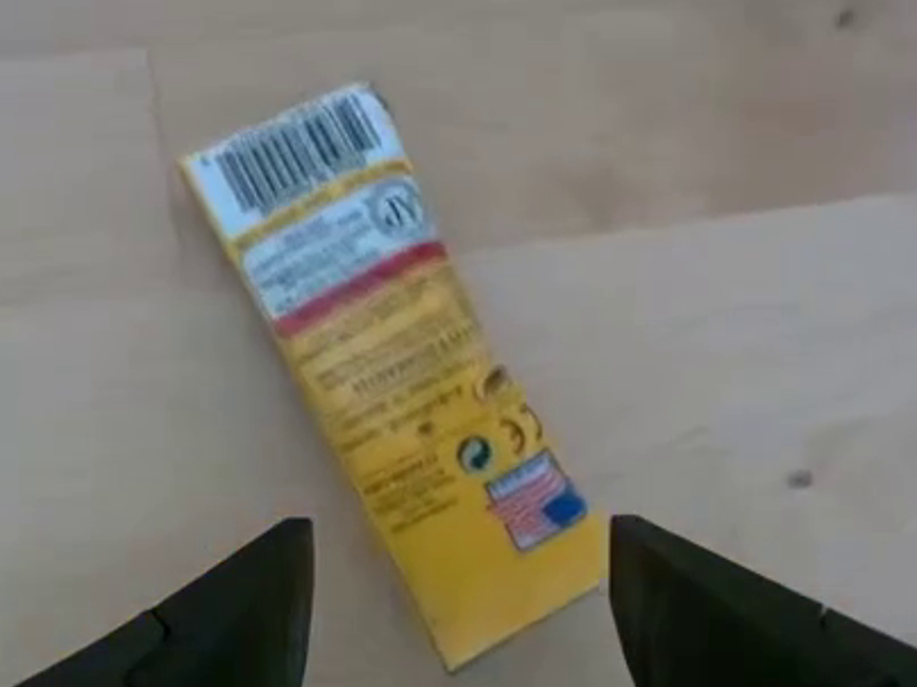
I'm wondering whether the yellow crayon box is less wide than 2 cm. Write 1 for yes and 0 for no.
0
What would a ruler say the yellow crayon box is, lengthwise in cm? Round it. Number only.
10
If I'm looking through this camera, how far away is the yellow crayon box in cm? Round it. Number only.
13
